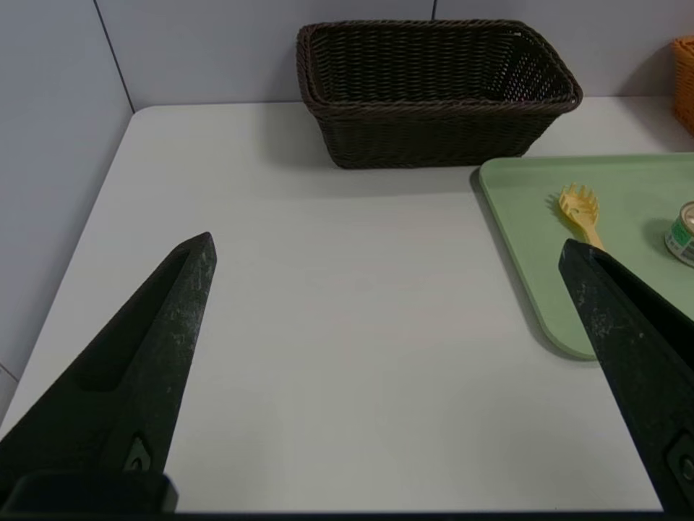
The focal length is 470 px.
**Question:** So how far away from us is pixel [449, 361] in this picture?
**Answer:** Estimated at 14.8in.

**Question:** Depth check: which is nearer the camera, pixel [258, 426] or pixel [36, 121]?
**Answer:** Pixel [258, 426] is closer.

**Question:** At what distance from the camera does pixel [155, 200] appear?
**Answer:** Pixel [155, 200] sits about 20.1in away.

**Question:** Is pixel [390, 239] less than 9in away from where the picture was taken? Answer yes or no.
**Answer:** no

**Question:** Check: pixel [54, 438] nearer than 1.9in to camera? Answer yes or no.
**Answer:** no

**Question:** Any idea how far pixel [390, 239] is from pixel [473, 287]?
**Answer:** About 3.8in apart.

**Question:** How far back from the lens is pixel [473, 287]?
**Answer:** 16.9in.

